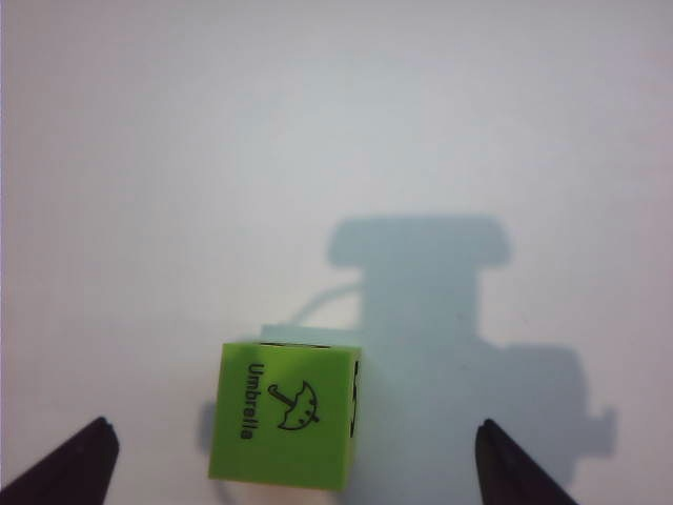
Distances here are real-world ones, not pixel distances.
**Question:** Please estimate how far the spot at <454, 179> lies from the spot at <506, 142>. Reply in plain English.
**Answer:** Roughly 32 mm.

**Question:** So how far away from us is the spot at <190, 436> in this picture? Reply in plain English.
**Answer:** I'd estimate 236 mm.

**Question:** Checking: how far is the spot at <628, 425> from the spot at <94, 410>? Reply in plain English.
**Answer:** Approximately 256 mm.

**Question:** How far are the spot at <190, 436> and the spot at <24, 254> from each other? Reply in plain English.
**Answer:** roughly 136 mm

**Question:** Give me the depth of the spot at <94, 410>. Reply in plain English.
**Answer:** That's 243 mm.

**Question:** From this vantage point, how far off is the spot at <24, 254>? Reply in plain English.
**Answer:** Somewhere near 263 mm.

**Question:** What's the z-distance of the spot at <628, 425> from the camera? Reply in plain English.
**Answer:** About 216 mm from the camera.

